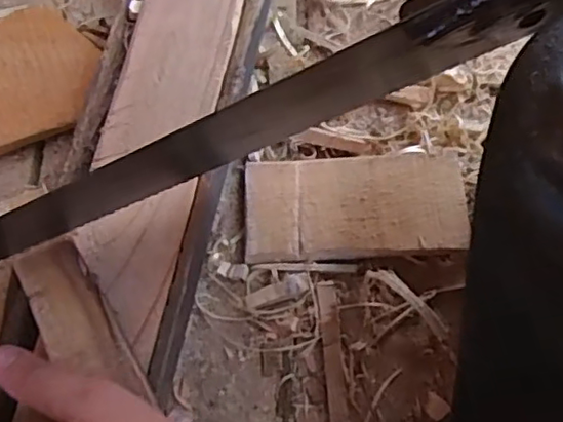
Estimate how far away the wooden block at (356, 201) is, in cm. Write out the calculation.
Opposite edges: (246, 215), (466, 199)
Real size: about 13.2 cm
Size in pixels = sqrt((466 - 246)^2 + (215 - 199)^2) = 221 px
Focal length: about 630 px
Distance from the camera = focal length * real size / size in pixels = 630 * 13.2 / 221 = 37.6 cm
